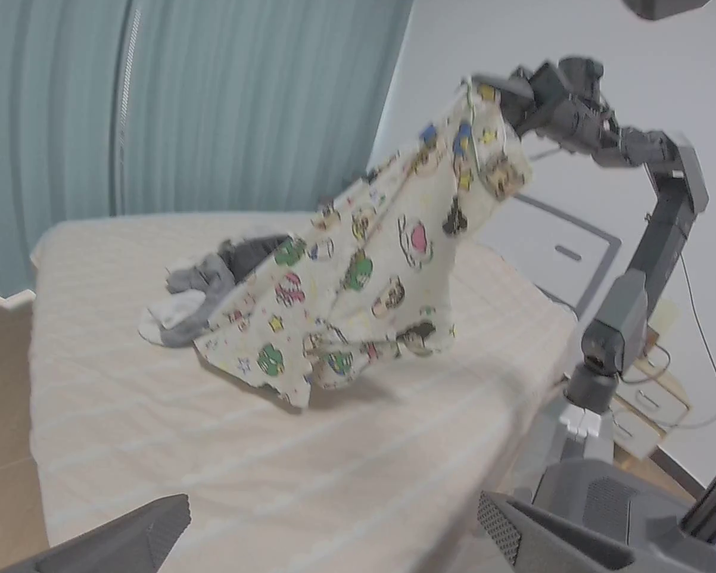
Q: How far off is the surface at 261,479 from whoever took this picture?
1) 31.3 cm
2) 15.5 cm
A: 1
Q: How much deeper does the surface at 381,388 sit in the image than the surface at 386,526?
1) 24.3 cm
2) 48.7 cm
A: 1
Q: I want to know how far the surface at 394,254 is from the camera.
1) 16.5 cm
2) 35.2 cm
3) 74.9 cm
A: 2
Q: What is the depth value of the surface at 129,379?
1) 10.8 cm
2) 38.9 cm
3) 20.5 cm
4) 73.9 cm
A: 2
